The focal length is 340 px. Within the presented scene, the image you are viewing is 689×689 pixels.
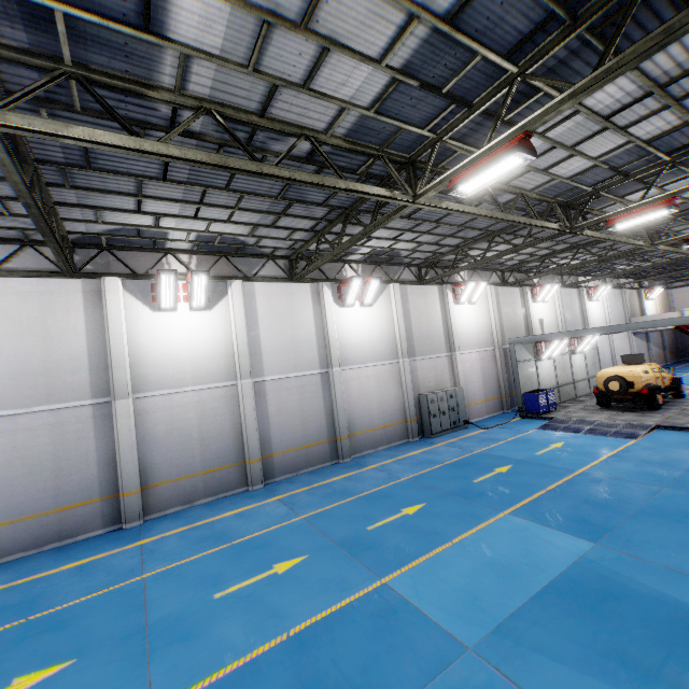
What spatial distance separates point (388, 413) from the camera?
55.1 feet

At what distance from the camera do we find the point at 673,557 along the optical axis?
21.2 ft

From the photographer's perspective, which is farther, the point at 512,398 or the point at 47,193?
the point at 512,398

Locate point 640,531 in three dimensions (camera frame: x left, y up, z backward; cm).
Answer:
(-636, -402, -741)

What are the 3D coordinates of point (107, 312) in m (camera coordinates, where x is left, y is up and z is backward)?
(7.63, 1.02, -11.08)

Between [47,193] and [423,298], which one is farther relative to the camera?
[423,298]

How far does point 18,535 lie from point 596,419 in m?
22.2

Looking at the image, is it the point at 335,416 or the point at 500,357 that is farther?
the point at 500,357

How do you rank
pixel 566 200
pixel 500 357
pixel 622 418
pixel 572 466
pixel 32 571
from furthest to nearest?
pixel 500 357 → pixel 622 418 → pixel 566 200 → pixel 572 466 → pixel 32 571

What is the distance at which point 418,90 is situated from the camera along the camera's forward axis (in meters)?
6.38

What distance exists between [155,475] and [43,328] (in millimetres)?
5687

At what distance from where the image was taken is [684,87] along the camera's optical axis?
7.16m

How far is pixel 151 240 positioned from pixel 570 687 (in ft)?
46.5

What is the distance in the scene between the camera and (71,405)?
10555mm

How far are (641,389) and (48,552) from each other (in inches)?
949

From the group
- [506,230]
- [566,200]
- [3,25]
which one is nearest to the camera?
[3,25]

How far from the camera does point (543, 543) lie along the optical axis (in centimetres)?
741

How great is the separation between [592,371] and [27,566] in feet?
98.0

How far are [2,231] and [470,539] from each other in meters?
14.9

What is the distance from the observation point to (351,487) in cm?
1200

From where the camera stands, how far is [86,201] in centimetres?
876

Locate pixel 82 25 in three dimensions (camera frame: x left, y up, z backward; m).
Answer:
(3.45, 4.20, -4.53)

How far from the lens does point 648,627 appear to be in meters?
5.04
